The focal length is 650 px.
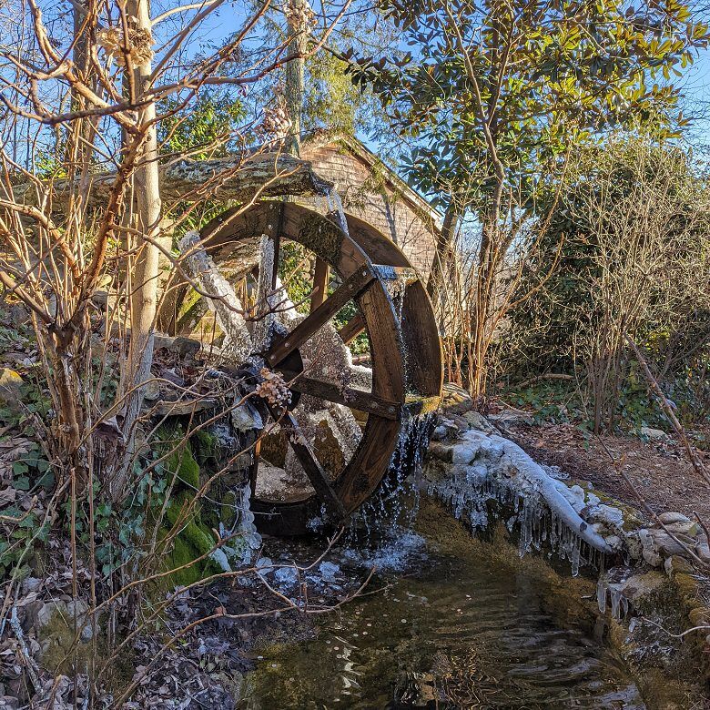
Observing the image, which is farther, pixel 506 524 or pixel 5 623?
pixel 506 524

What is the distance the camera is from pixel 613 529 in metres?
4.05

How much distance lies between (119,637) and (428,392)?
337cm

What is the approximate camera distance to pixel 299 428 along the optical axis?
17.0ft

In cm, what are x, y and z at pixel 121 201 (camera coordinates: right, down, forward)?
(-71, -47, 198)

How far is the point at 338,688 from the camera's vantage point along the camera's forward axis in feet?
9.64

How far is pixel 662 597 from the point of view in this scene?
3.30 meters

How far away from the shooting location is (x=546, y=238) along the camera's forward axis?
8.33 meters

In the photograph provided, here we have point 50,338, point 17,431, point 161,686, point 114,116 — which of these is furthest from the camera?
point 17,431

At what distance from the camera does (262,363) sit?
5.16m

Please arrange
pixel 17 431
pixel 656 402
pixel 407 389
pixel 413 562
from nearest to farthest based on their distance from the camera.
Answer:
pixel 17 431 < pixel 413 562 < pixel 407 389 < pixel 656 402

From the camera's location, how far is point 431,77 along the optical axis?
328 inches

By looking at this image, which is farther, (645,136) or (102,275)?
(645,136)

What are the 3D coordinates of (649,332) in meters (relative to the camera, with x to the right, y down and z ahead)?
(3.44, -0.26, 7.57)

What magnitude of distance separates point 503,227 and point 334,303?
336 centimetres

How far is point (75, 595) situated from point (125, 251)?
112 cm

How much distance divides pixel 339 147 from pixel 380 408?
8492 millimetres

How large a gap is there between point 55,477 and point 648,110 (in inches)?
315

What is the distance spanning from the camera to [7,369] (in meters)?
3.34

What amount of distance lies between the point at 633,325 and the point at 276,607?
488 centimetres

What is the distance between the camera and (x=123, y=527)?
2.90 m

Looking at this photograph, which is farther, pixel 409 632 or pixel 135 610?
pixel 409 632

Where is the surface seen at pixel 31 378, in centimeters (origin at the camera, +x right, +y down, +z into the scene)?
(-162, 12, 324)
